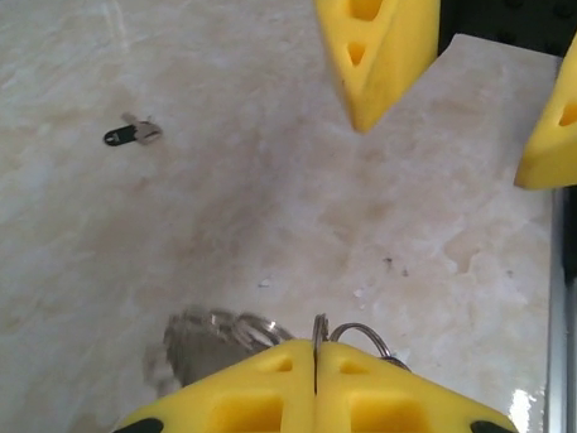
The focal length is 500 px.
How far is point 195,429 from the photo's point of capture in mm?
66

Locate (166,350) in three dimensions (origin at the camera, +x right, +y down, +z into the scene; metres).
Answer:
(-0.086, 0.094, 0.360)

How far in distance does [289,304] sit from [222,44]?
13.91 inches

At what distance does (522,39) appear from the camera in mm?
164

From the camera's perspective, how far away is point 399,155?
0.481 metres

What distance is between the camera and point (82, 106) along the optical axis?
0.518 meters

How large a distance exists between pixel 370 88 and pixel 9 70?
0.561m

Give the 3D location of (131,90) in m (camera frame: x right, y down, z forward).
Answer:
(-0.168, -0.137, 0.536)

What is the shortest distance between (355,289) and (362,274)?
0.050 feet

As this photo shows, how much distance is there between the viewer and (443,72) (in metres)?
0.566

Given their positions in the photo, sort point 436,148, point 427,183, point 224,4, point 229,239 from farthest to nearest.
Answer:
point 224,4
point 436,148
point 427,183
point 229,239

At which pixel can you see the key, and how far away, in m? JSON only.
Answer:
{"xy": [131, 134], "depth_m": 0.489}

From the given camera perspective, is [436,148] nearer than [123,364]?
No

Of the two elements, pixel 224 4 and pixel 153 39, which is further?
pixel 224 4

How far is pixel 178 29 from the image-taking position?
2.005 feet

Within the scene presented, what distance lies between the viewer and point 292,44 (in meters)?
0.594

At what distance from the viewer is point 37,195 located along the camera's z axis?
44.4cm

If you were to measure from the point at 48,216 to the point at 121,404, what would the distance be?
0.596 ft

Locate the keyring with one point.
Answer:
(210, 336)
